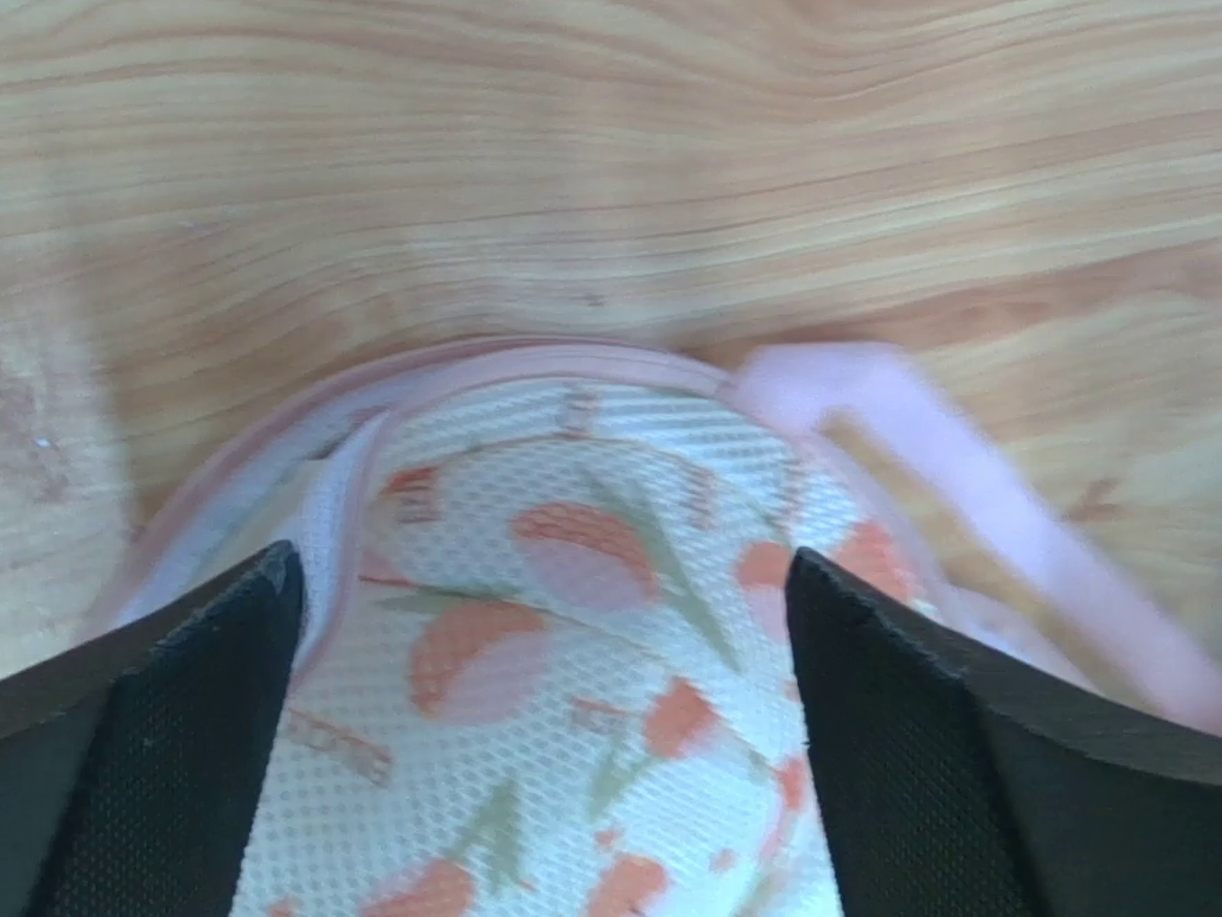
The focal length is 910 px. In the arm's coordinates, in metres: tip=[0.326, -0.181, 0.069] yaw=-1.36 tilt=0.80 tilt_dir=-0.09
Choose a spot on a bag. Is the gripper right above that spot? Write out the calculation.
Bag: at (549, 501)
Going straight down, the gripper lands at: (504, 541)
Offset right in the picture ≈ 0.009 m
Offset up in the picture ≈ 0.007 m
Picture right, in the arm's axes = (cos(yaw), sin(yaw)) = (cos(-1.36), sin(-1.36)) = (0.209, -0.978)
Picture up, in the arm's axes = (-sin(yaw), cos(yaw)) = (0.978, 0.209)
Move = offset right · picture right + offset up · picture up = 0.009 · (0.209, -0.978) + 0.007 · (0.978, 0.209) = (0.009, -0.007) m
Goal = tip + move = (0.326, -0.181) + (0.009, -0.007) = (0.335, -0.188) m
Length of the move = √(0.009² + (-0.007)²) = 0.011 m
Lined up (within 0.02 m)? 0.011 < 0.02, so yes
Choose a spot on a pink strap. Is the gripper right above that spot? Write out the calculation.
Pink strap: at (807, 383)
Going straight down, the gripper lands at: (504, 541)
Offset right in the picture ≈ 0.087 m
Offset up in the picture ≈ 0.028 m
Picture right, in the arm's axes = (cos(yaw), sin(yaw)) = (cos(-1.36), sin(-1.36)) = (0.209, -0.978)
Picture up, in the arm's axes = (-sin(yaw), cos(yaw)) = (0.978, 0.209)
Move = offset right · picture right + offset up · picture up = 0.087 · (0.209, -0.978) + 0.028 · (0.978, 0.209) = (0.046, -0.079) m
Goal = tip + move = (0.326, -0.181) + (0.046, -0.079) = (0.372, -0.260) m
Length of the move = √(0.046² + (-0.079)²) = 0.091 m
Lined up (within 0.02 m)? 0.091 ≥ 0.02, so no
